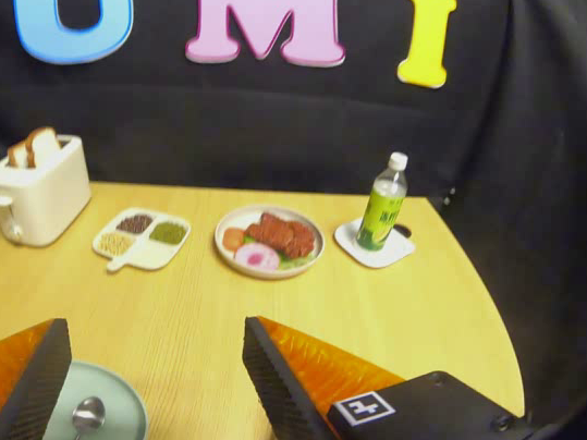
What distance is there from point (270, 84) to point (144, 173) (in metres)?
0.415

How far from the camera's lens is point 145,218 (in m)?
0.700

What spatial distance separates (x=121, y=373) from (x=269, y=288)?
288 millimetres

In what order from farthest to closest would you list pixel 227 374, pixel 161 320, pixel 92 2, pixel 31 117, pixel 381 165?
1. pixel 381 165
2. pixel 31 117
3. pixel 92 2
4. pixel 161 320
5. pixel 227 374

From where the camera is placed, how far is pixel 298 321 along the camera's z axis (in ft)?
1.782

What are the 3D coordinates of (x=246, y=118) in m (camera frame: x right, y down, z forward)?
(-0.102, -0.275, 0.813)

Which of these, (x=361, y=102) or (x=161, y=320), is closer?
(x=161, y=320)

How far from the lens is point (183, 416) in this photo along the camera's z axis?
0.365 meters

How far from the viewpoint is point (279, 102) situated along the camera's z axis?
2.640 feet

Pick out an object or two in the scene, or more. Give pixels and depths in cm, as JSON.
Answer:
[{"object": "plate", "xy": [118, 422], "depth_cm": 32.7}]

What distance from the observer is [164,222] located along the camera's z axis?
695 mm

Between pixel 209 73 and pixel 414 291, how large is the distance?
26.49 inches

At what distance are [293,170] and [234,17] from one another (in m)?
0.455

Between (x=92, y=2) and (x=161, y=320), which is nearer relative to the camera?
(x=161, y=320)

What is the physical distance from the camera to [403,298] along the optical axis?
62.2 centimetres

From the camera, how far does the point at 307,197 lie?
908mm

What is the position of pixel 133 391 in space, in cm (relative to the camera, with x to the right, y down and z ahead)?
(-16.8, 24.5, 35.5)

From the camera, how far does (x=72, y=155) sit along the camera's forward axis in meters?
0.605
